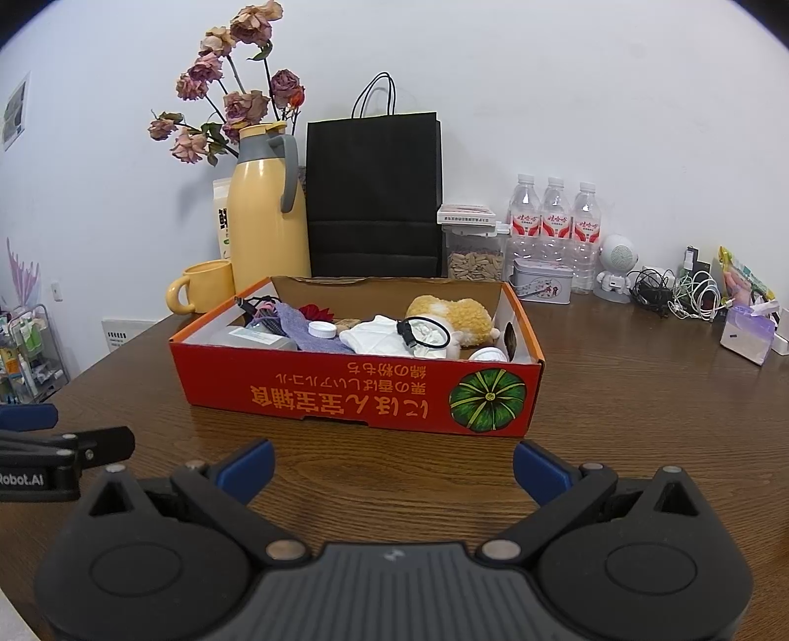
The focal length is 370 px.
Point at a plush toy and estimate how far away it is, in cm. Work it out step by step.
Position in the image: (469, 319)
Opposite edges: (419, 295), (496, 339)
Size in pixels = sqrt((496 - 419)**2 + (339 - 295)**2) = 89 px
Actual size ~ 10.3 cm
Distance from the camera = focal length * actual size / size in pixels = 370 * 10.3 / 89 = 42.8 cm
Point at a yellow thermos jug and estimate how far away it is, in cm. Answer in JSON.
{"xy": [267, 212], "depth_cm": 51.9}
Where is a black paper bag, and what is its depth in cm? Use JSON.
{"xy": [374, 194], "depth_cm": 61.3}
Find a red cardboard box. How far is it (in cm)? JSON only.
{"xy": [423, 395], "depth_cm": 27.8}
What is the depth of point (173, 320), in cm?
55.9
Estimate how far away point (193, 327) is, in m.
0.329
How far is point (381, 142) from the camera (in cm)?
57.0
